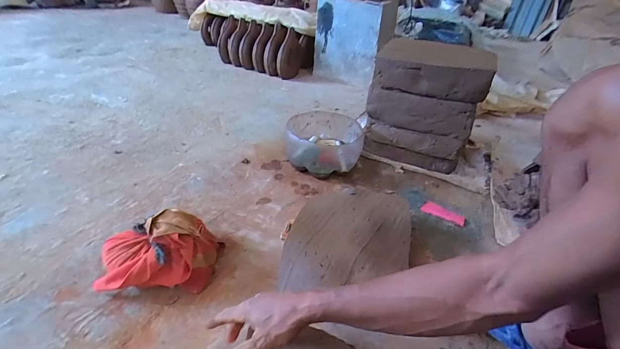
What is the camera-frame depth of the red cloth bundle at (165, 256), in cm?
60.5
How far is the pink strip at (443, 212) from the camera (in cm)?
85.0
